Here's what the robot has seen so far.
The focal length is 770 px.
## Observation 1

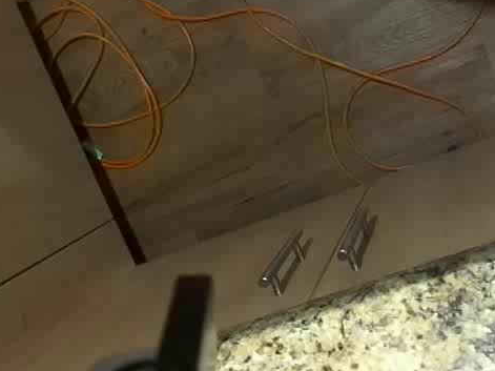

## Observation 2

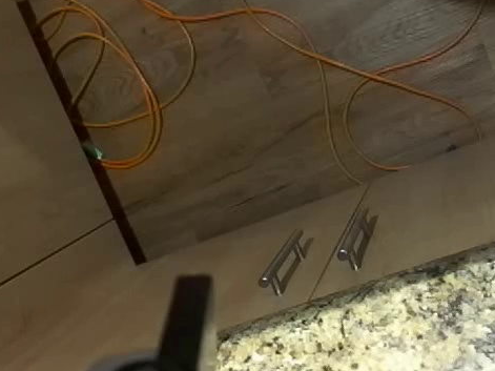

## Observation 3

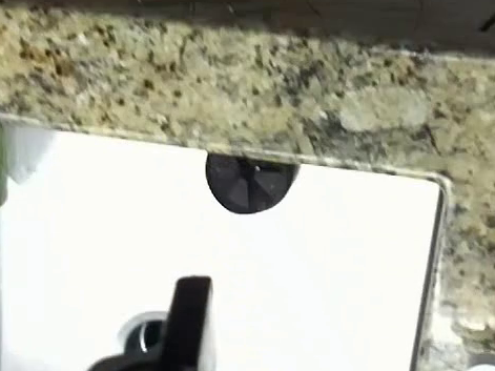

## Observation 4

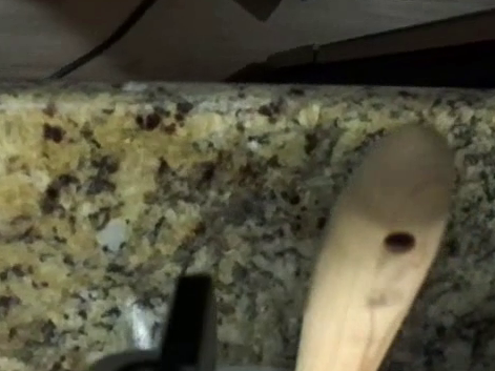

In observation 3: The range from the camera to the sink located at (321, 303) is 0.76 metres.
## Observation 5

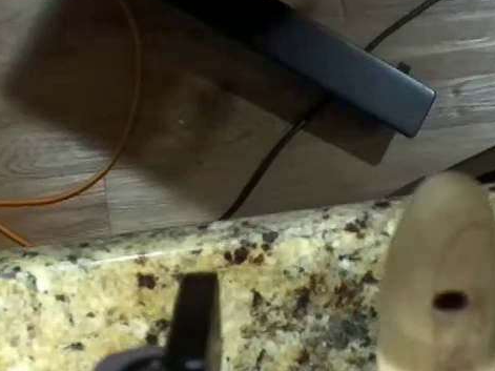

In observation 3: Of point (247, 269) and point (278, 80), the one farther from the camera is point (247, 269).
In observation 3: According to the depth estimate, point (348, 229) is 0.73 metres from the camera.
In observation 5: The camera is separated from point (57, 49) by 1.19 metres.
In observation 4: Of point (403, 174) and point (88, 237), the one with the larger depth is point (88, 237).
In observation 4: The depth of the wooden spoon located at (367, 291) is 0.15 metres.
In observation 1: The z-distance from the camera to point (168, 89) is 1.51 metres.
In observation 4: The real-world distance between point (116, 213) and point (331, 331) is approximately 0.16 metres.
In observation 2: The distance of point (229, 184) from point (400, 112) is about 0.36 metres.
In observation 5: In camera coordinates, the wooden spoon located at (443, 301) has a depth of 0.13 metres.
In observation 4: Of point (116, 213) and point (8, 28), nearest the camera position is point (116, 213).
